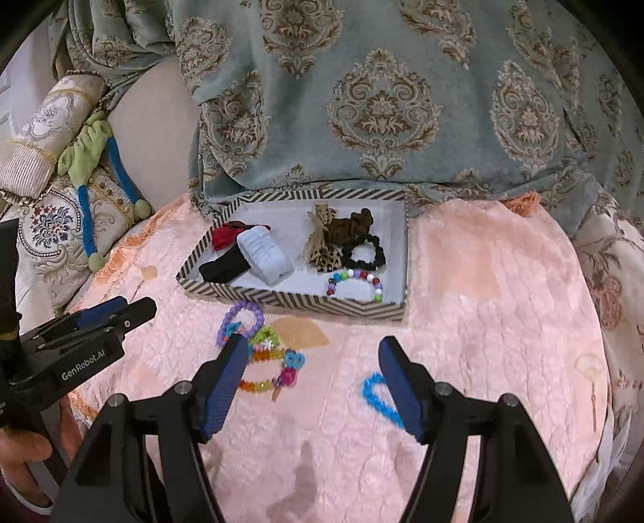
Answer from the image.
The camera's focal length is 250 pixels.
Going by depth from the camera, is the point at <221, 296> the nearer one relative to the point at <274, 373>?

No

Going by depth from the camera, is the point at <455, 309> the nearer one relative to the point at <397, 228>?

Yes

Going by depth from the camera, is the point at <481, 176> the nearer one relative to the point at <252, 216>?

Yes

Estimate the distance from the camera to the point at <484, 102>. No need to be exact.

Looks like 11 inches.

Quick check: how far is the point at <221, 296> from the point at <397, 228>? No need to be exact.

~11 inches

